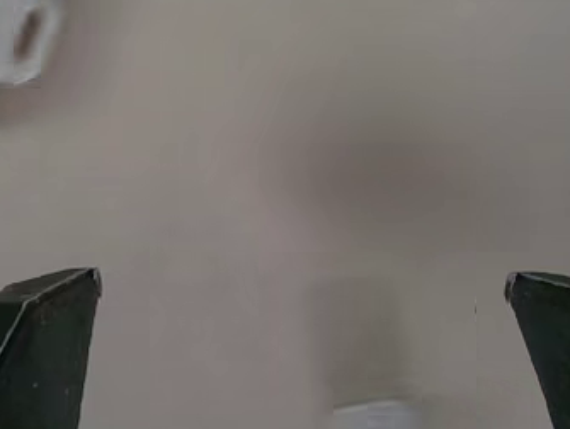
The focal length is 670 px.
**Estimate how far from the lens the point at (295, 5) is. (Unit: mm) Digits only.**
144

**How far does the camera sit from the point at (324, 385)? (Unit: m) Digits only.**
0.165

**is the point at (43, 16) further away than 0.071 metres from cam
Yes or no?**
Yes.

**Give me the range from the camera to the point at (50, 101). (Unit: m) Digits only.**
0.147

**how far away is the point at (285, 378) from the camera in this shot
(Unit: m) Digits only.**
0.165

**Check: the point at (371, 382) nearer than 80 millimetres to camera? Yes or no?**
No.

